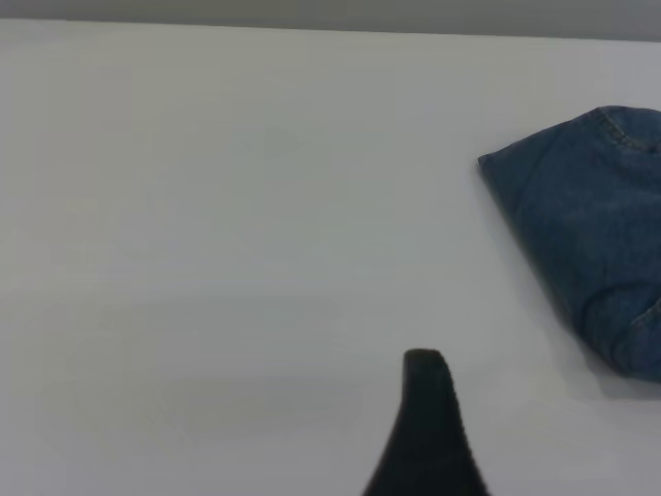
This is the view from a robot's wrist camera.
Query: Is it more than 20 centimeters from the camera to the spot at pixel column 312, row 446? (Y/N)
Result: Y
